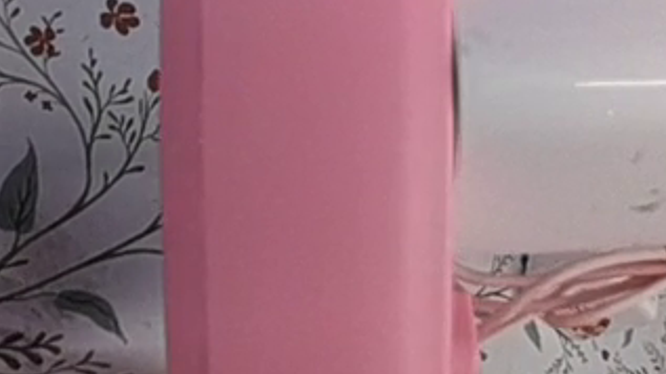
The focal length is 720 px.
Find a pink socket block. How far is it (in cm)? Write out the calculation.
Position in the image: (307, 152)
Endpoints: (164, 229), (449, 219)
Span in the image = sqrt((449 - 164)**2 + (229 - 219)**2) = 285 px
Real span ~ 2.8 cm
Depth = focal length * real span / span in the image = 720 * 2.8 / 285 = 7.1 cm
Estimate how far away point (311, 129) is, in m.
0.068
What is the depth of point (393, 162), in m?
0.067
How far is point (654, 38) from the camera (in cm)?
6.6
